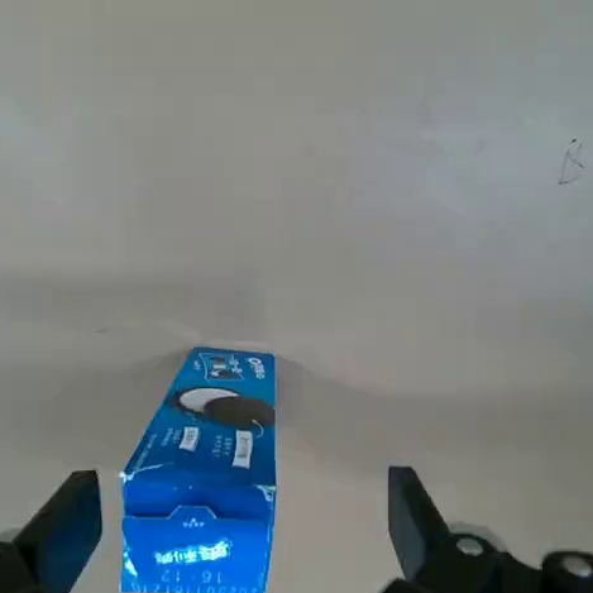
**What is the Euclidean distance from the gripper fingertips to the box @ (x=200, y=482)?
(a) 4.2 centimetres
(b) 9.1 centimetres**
a

